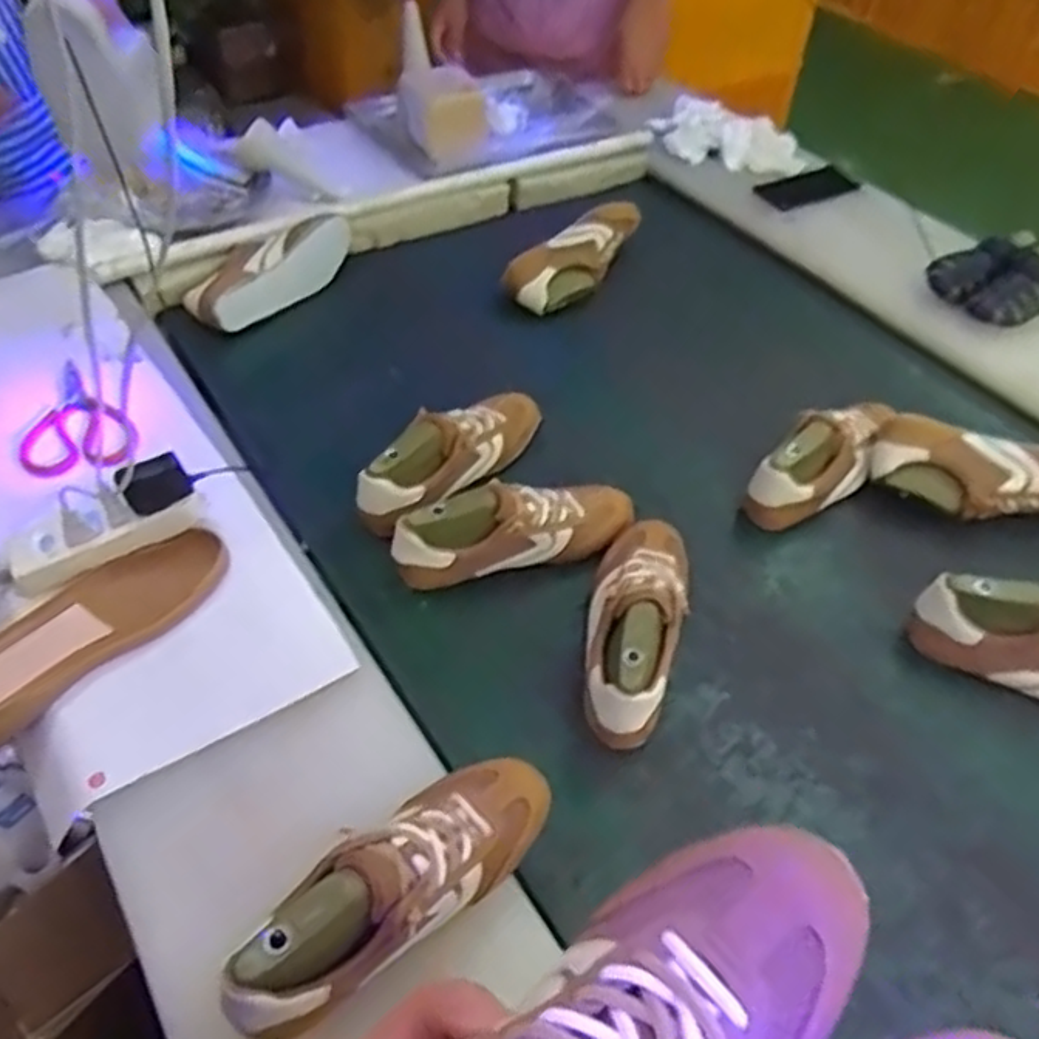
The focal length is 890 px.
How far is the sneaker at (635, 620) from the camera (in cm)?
81.5
